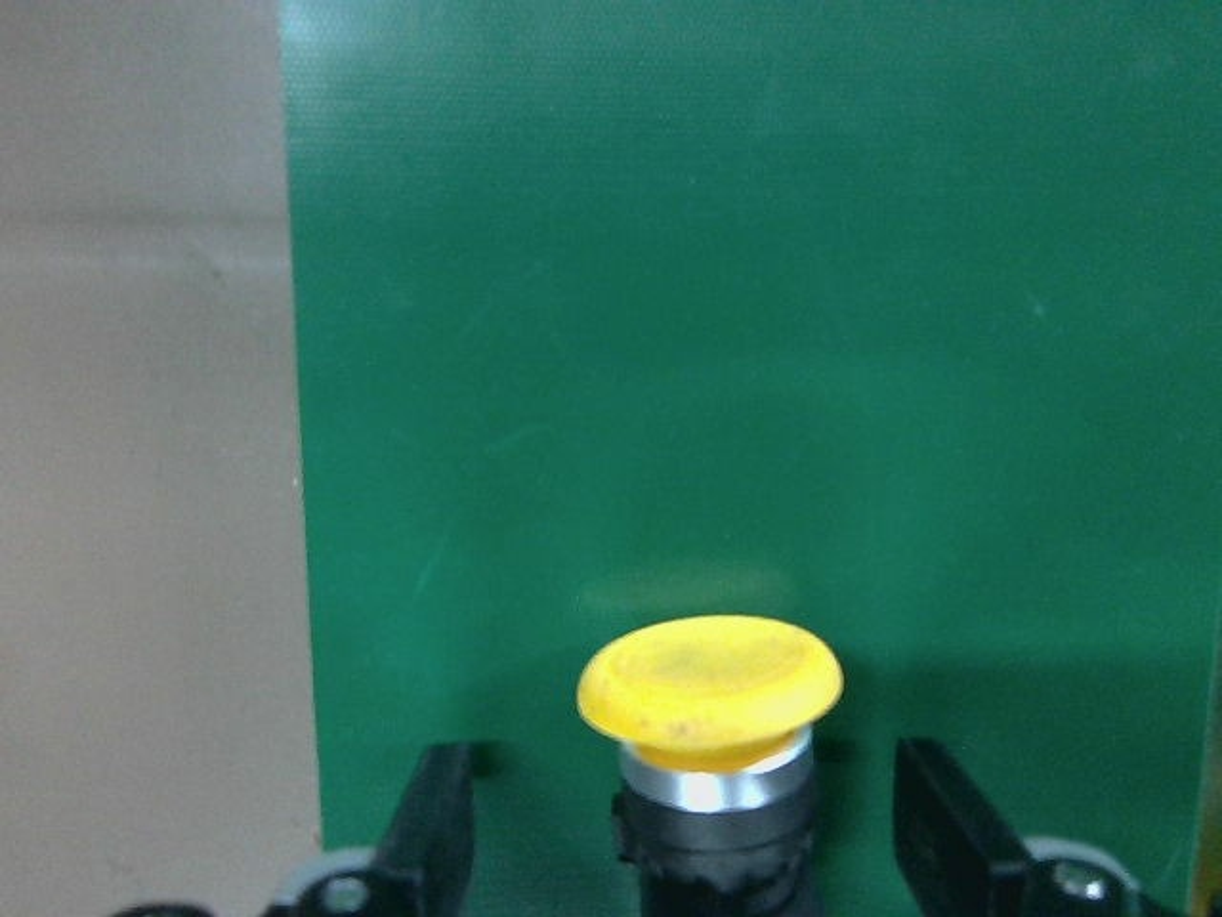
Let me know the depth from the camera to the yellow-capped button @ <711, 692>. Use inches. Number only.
4.9

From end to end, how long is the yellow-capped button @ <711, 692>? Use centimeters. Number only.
3.8

